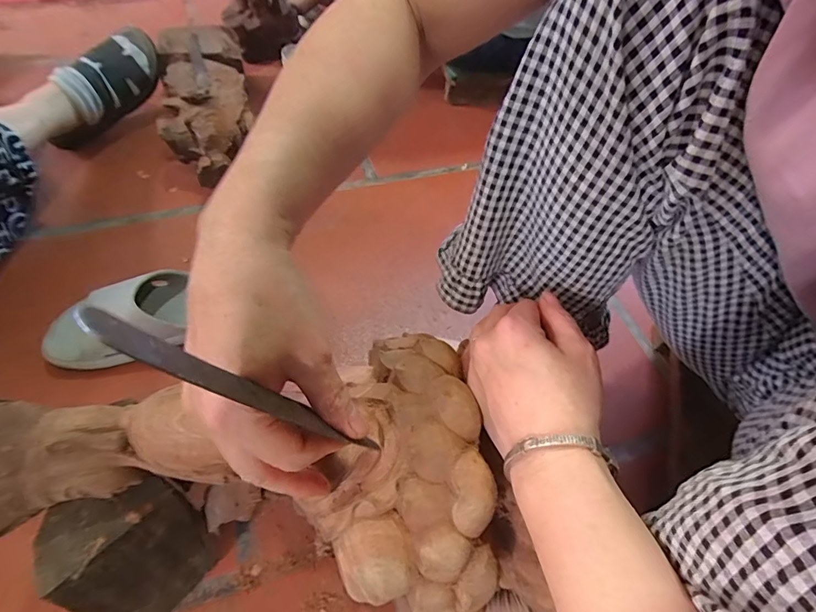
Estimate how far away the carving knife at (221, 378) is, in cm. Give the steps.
Edges: (74, 309), (377, 450)
Actual size across the line of sight ≈ 14.6 cm
Size in the image = √((377 - 74)² + (450 - 309)²) = 334 px
Focal length ≈ 440 px
Distance from the camera = focal length · actual size / size in the image = 440 · 14.6 / 334 = 19.2 cm
